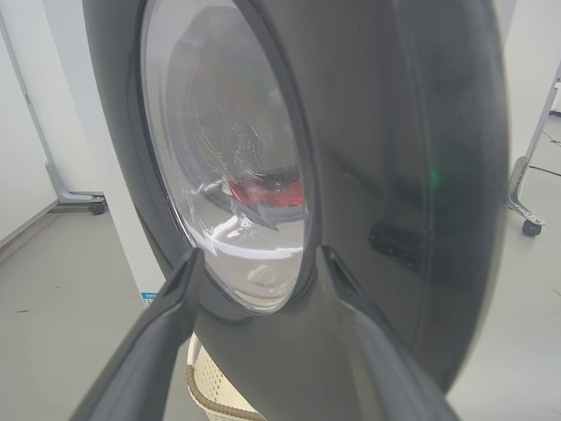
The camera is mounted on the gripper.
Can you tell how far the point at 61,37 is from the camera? approx. 36.5 cm
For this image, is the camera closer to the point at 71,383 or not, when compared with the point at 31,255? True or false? true
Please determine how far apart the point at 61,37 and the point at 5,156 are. approx. 88.5 cm
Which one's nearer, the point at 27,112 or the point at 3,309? the point at 3,309
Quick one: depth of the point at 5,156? approx. 92.1 cm
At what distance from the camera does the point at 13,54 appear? approx. 92.8 cm
